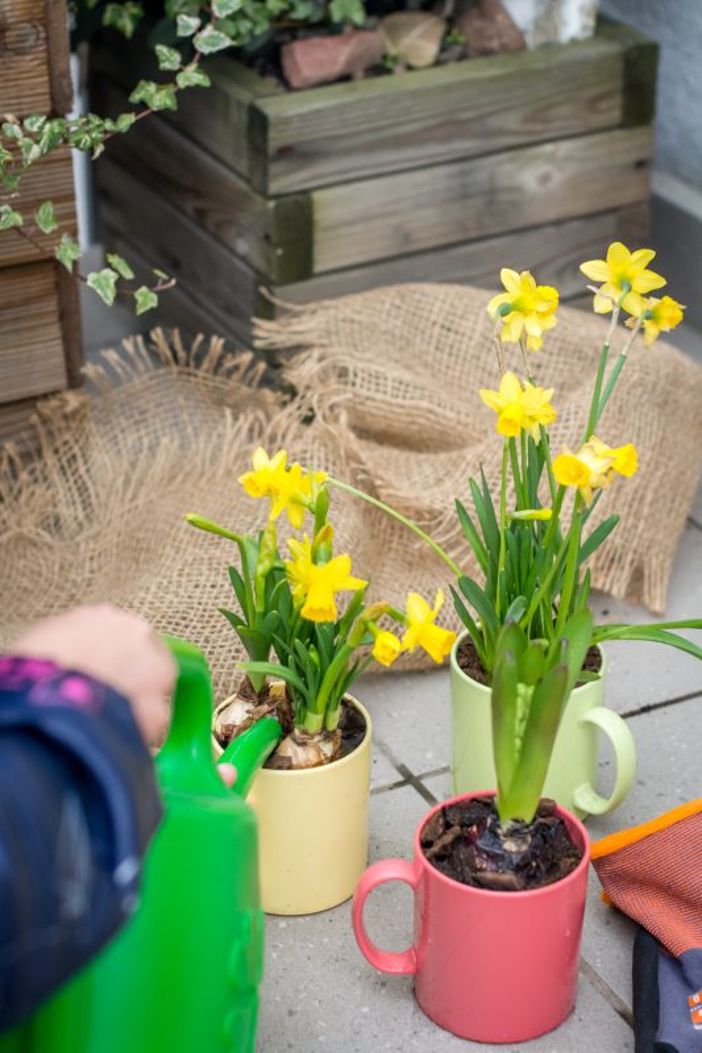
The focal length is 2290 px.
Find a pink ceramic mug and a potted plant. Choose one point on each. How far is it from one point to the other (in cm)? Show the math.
Pink ceramic mug: pixel (485, 947), depth ≈ 126.2 cm
Potted plant: pixel (307, 686), depth ≈ 133.9 cm
Gap in the image plane ≈ 17.0 cm
Depth gap = 133.9 - 126.2 = 7.7 cm
Total distance = √(gap in the image plane² + depth gap²) = √(17.0² + 7.7²) = 18.7 cm
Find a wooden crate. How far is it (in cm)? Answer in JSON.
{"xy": [385, 174], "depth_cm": 184.2}
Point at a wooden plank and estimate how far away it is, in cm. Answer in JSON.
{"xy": [433, 115], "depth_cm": 183.6}
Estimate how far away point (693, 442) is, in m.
1.72
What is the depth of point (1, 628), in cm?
157.3
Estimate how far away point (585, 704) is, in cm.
138.7
